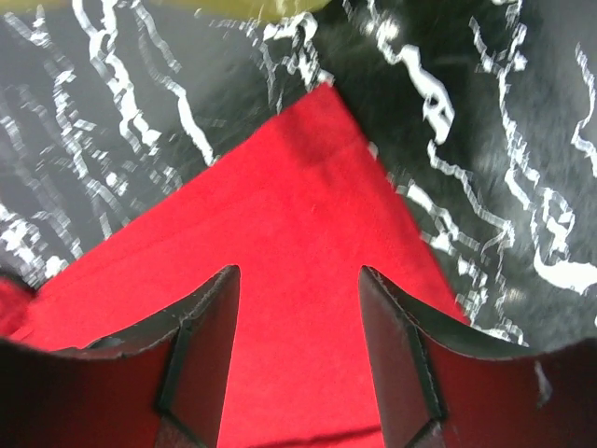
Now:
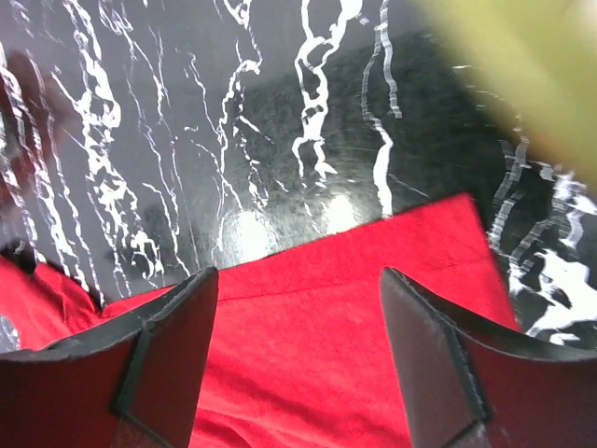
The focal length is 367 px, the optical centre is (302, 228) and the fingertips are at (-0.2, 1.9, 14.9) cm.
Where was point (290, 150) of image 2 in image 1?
[120, 135]
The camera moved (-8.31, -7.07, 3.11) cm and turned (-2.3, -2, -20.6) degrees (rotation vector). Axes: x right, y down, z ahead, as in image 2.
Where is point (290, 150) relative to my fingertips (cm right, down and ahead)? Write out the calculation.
Match in image 1: (120, 135)
Lens distortion: small
Without the rotation = (120, 135) rotated by (2.3, 2, 20.6) degrees = (180, 65)
Parallax in x = 180 - 290 = -110 px
Pixels from centre = 180 - 302 = -122 px
Depth = (focal length * move right - pixels from centre * move ahead) / parallax = (367 * (-8.31) - (-122) * 3.11) / (-110) = (-3049.77 - (-379.42)) / (-110) = -2670.35 / (-110) = 24.3 cm
Right of the camera = (x - centre x) * depth / focal length = (290 - 302) * 24.3 / 367 = -0.8 cm
Down from the camera = (y - centre y) * depth / focal length = (150 - 228) * 24.3 / 367 = -5.2 cm
From the fingertips = (right, down, depth) - fingertips = (-0.8, -5.2, 24.3) - (-0.2, 1.9, 14.9) = (-0.6, -7.1, 9.4) cm
Would closing now pinch that exact spot? no
